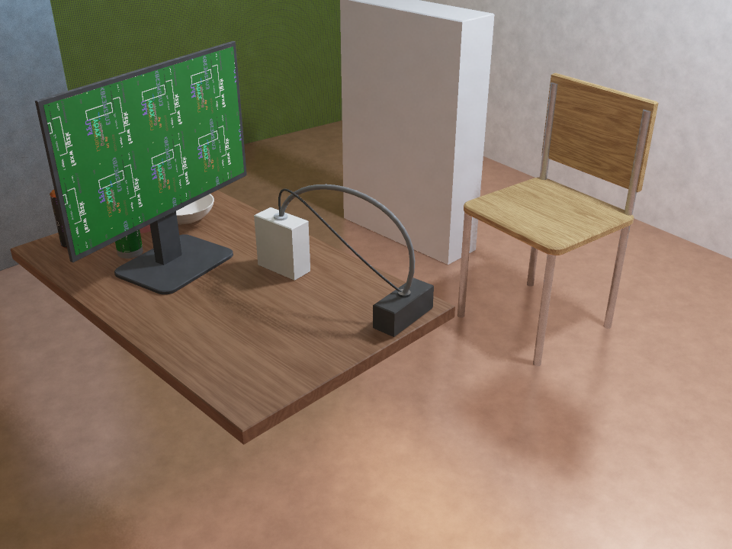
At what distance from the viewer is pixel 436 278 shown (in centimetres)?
315.5

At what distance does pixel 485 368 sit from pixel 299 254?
47.37 inches

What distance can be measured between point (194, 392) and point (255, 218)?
0.457m

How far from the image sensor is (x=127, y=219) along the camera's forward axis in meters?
1.538

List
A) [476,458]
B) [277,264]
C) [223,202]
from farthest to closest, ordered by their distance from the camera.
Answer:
[476,458]
[223,202]
[277,264]

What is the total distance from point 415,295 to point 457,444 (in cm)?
96.6

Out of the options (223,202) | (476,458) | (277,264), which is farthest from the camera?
(476,458)

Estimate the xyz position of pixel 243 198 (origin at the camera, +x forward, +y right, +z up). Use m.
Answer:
(3.842, -0.608, 0.377)

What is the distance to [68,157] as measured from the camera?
4.523 feet

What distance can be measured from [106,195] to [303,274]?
0.432 m

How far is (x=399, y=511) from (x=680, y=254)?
192.3 centimetres

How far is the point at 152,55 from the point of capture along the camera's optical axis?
13.002 ft

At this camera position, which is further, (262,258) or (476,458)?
(476,458)

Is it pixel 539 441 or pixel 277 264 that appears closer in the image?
pixel 277 264

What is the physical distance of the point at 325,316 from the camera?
59.79 inches

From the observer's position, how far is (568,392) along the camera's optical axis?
251.8 centimetres

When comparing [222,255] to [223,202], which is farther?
[223,202]

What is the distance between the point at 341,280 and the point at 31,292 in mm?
1915

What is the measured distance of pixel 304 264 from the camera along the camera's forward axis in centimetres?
164.6

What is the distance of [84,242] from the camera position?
1.461 metres

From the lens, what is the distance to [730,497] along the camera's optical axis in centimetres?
212.1

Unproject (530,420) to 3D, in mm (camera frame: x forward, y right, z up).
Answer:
(2398, 510, -453)

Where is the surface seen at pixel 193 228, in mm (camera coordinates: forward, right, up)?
(1853, -414, 111)
